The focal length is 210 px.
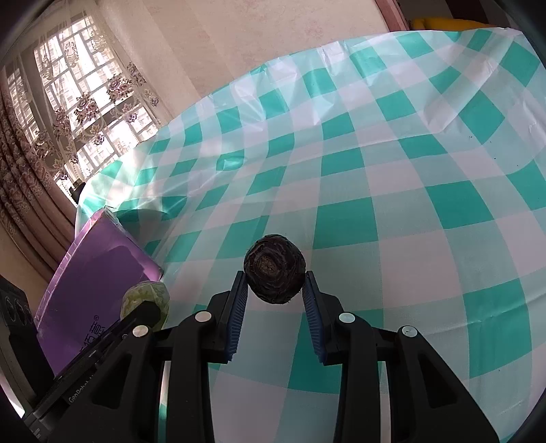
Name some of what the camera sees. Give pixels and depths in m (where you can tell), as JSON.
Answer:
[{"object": "green fruit", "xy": [147, 296], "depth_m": 0.141}, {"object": "purple box", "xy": [99, 283], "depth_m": 0.176}, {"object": "curtained window", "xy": [78, 102]}]

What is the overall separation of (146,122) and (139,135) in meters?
0.146

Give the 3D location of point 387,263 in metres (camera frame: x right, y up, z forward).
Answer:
(0.082, -0.028, 0.136)

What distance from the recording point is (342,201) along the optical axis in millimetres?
204

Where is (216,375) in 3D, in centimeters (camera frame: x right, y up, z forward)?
(-4.5, -11.5, 12.7)

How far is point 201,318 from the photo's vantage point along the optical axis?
7.6cm

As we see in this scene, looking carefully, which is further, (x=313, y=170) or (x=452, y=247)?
(x=313, y=170)

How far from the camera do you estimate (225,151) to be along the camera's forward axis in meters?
0.441

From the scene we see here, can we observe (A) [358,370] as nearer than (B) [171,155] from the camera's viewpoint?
Yes

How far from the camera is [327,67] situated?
12.42 inches

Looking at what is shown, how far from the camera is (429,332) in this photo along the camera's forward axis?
88 mm

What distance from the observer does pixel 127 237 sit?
0.707 ft

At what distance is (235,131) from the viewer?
43.8cm

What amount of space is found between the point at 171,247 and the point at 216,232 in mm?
97

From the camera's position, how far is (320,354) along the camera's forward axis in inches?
2.70

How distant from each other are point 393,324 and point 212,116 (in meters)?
0.520

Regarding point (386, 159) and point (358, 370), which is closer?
point (358, 370)

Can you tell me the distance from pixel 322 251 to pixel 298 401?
119 mm
